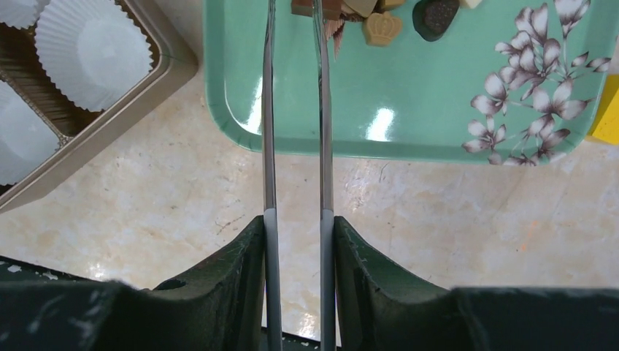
Operator: Depth estimate for the green tray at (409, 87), please.
(A) 10 inches
(B) 19 inches
Robot: A
Operator: how far r the fingers from the chocolate at (437, 23)
(A) 4 inches
(B) 7 inches
Robot: B
Operator: Estimate how far the green tray sits to the left or right of the gripper tips.
(A) left 3 inches
(B) right 3 inches
Robot: B
